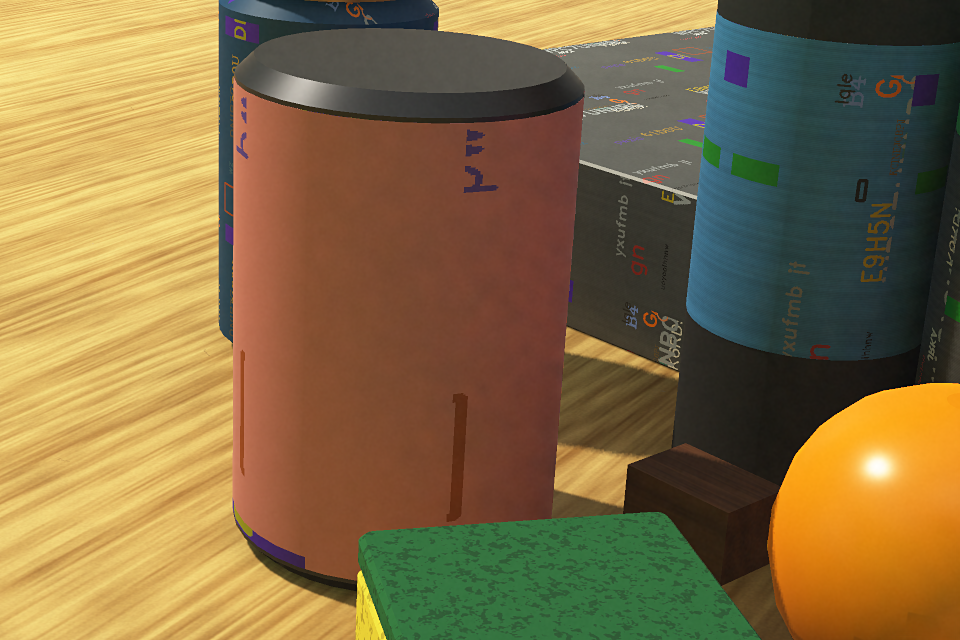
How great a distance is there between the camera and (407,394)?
0.334m

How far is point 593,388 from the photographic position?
0.470 m

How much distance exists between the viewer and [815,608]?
0.990 feet

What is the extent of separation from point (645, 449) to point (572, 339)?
80mm

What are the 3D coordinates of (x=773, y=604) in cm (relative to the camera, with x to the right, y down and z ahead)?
(6.4, 6.2, 36.0)

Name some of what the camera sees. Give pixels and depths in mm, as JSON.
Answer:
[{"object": "can", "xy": [397, 286], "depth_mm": 326}]

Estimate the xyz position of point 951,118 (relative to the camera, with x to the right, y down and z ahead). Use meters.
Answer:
(0.109, -0.047, 0.381)

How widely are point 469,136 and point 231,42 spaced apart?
14.5 centimetres

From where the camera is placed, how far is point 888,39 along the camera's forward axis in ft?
1.192

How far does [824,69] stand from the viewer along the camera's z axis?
0.367 m

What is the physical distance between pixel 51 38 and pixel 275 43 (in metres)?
0.576

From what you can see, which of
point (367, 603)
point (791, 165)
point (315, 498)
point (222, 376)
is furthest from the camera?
point (222, 376)

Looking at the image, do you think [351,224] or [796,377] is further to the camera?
[796,377]

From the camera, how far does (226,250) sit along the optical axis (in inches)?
18.32

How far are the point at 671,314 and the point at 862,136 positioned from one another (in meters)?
0.122

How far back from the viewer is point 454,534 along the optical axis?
0.973ft

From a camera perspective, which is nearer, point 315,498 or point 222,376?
point 315,498

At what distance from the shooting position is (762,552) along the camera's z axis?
0.374m
